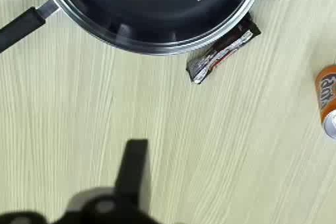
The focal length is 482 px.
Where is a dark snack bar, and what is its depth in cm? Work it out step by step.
Location: (224, 48)
Edges: (189, 76), (254, 22)
Size in pixels = √((254 - 189)² + (76 - 22)²) = 85 px
Actual size ≈ 12.1 cm
Depth = focal length · actual size / size in pixels = 482 · 12.1 / 85 = 68.6 cm
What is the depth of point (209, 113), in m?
0.750
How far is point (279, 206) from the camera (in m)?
0.847
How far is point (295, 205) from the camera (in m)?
0.842
